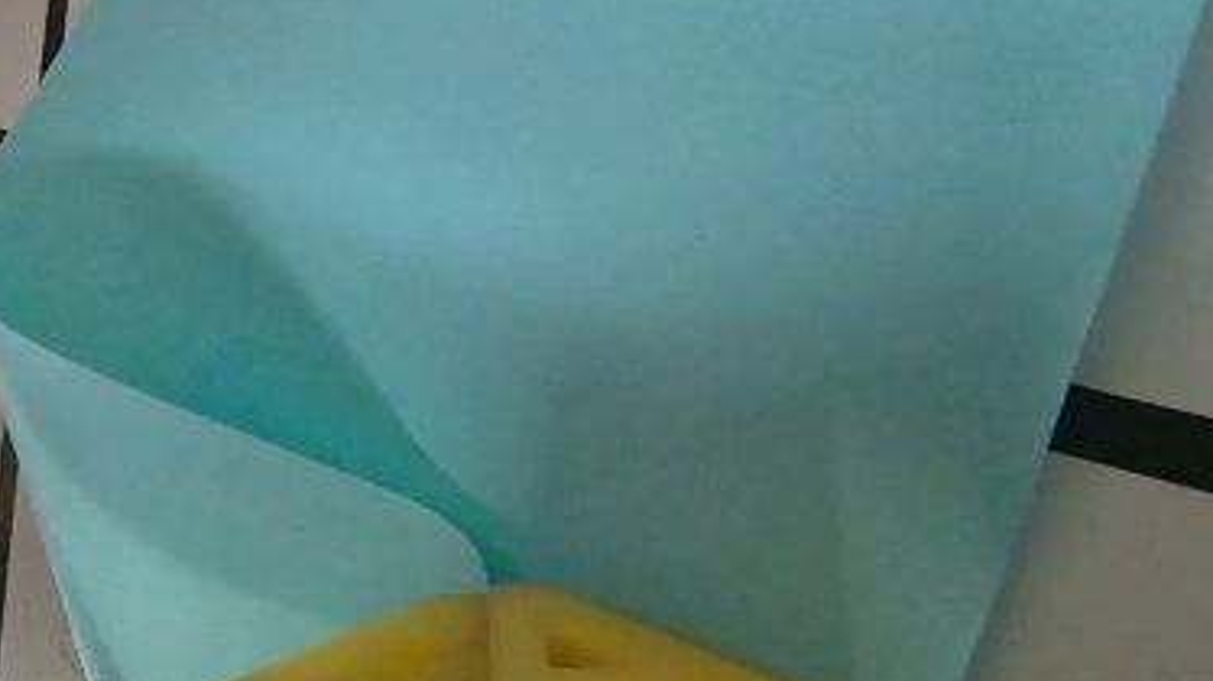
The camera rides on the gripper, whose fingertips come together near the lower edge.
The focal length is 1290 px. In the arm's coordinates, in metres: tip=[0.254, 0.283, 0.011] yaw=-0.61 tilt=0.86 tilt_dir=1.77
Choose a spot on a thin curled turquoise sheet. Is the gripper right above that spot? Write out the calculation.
Thin curled turquoise sheet: pixel (578, 154)
Going straight down, the gripper lands at: (526, 650)
Error right in the image ≈ 0.009 m
Error up in the image ≈ 0.037 m
Image right, in the arm's axes = (cos(yaw), sin(yaw)) = (cos(-0.61), sin(-0.61)) = (0.820, -0.573)
Image up, in the arm's axes = (-sin(yaw), cos(yaw)) = (0.573, 0.820)
Move = error right × image right + error up × image up = 0.009 × (0.820, -0.573) + 0.037 × (0.573, 0.820) = (0.029, 0.025) m
New position = tip + move = (0.254, 0.283) + (0.029, 0.025) = (0.283, 0.308) m
Distance to move = √(0.029² + 0.025²) = 0.038 m
Lined up (within 0.02 m)? 0.038 ≥ 0.02, so no
